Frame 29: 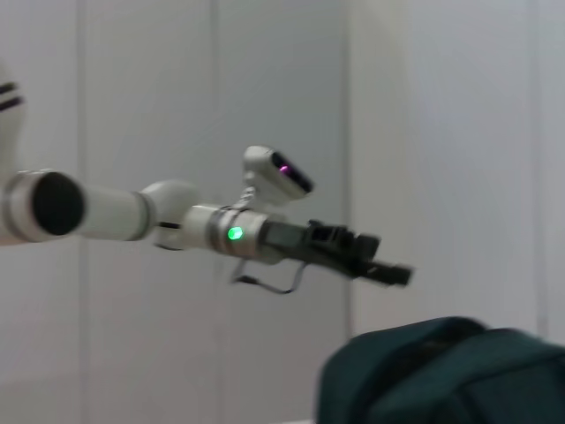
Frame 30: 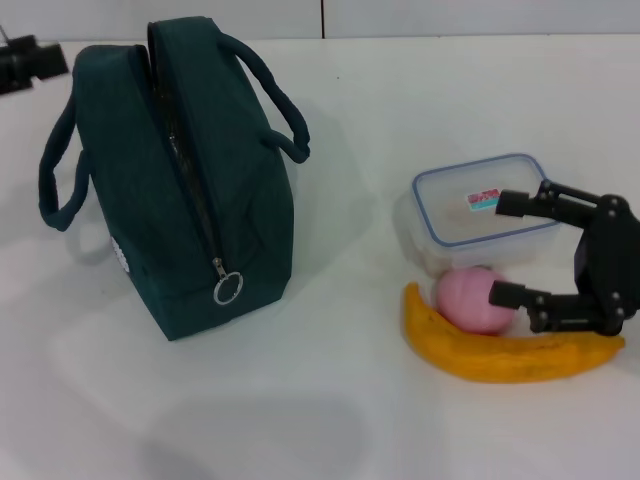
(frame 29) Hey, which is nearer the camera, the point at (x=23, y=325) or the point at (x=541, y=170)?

the point at (x=541, y=170)

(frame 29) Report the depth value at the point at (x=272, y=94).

1.45m

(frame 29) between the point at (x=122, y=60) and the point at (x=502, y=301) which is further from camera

the point at (x=122, y=60)

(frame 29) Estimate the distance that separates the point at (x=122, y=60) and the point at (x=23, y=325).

0.75m

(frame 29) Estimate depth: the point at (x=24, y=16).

1.40m

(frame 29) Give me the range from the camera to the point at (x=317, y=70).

1.45m

